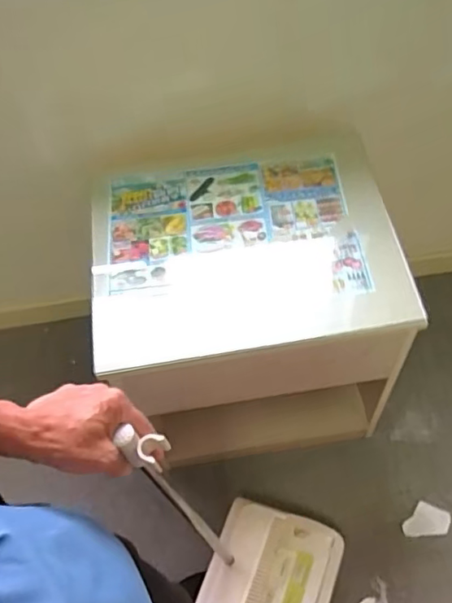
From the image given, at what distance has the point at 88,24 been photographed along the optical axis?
3.077 feet

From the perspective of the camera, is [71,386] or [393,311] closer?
[71,386]

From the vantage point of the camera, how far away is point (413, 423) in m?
1.340

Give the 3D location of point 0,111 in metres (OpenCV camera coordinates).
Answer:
(-0.406, -0.336, 1.046)

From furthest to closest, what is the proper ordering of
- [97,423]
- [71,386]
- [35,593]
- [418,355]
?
[418,355]
[71,386]
[97,423]
[35,593]

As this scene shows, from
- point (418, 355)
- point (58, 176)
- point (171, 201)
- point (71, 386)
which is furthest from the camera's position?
point (418, 355)

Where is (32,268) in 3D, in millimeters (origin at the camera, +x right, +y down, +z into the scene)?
(-484, -76, 1414)

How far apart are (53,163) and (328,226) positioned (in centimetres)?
57.9

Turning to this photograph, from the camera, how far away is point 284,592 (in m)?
1.071

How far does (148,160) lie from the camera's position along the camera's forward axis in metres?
1.180

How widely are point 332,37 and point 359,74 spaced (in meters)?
0.097

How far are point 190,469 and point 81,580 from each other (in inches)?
38.59

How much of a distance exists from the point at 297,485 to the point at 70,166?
34.65 inches

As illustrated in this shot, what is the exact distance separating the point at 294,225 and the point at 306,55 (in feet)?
0.993

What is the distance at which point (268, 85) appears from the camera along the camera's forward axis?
1076 millimetres

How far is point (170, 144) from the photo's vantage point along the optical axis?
3.796 ft

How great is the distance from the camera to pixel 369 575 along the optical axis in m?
1.154

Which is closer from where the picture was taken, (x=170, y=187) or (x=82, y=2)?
(x=82, y=2)

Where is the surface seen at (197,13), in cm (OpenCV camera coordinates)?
(-4.5, -46.0, 94.4)

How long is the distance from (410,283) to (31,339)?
109.2cm

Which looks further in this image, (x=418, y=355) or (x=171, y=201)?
(x=418, y=355)

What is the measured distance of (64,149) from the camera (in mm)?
1142

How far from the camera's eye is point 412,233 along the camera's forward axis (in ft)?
4.630
